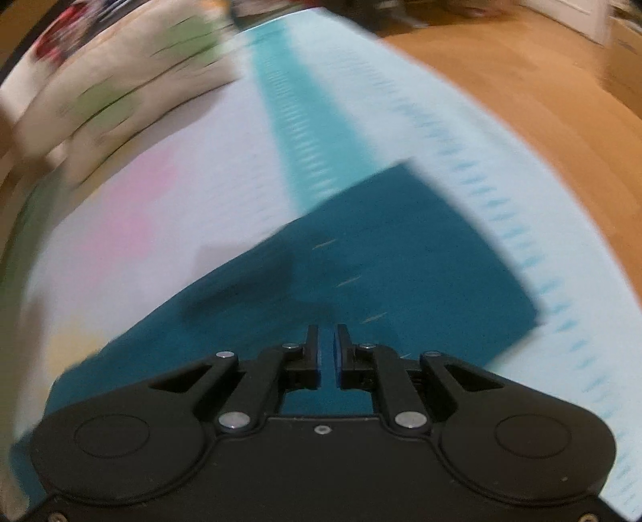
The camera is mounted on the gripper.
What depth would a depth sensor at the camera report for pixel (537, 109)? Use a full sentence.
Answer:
In camera coordinates, pixel (537, 109) has a depth of 121.1 centimetres.
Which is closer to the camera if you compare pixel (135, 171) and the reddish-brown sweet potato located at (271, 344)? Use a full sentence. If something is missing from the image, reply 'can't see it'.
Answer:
can't see it
